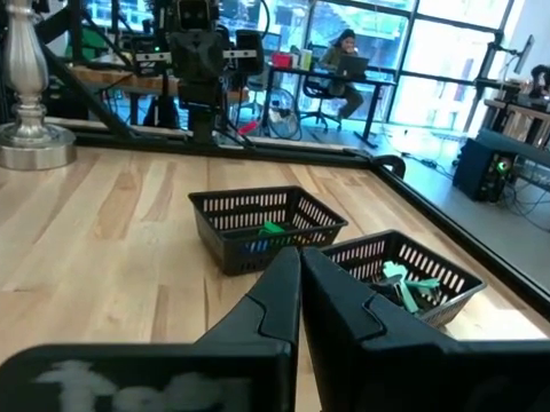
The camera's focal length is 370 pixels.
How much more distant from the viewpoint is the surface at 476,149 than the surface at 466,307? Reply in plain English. Just about 9.5 ft.
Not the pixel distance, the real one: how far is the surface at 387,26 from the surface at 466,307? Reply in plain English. Roughly 13.2 ft.
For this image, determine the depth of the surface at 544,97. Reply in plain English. 9.9 ft, roughly.
